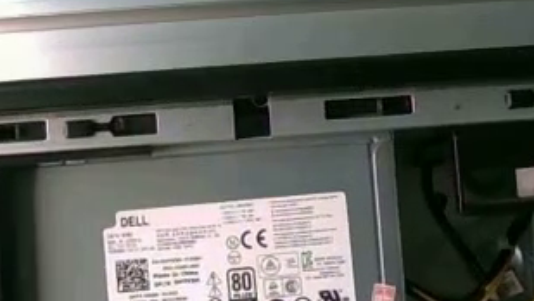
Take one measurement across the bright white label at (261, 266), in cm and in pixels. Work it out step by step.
True span ≈ 7.7 cm
Edge pixels: (107, 280), (352, 258)
Span in pixels = √((352 - 107)² + (280 - 258)²) = 246 px
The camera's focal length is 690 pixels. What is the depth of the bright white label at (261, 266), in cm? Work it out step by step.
Depth = focal length × true span / span in pixels = 690 × 7.7 / 246 = 21.6 cm
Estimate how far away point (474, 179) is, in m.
0.22
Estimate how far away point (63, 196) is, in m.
0.22
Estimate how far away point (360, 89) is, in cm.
20.9
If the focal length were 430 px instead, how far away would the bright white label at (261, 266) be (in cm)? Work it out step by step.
Depth = focal length × true span / span in pixels = 430 × 7.7 / 246 = 13.5 cm
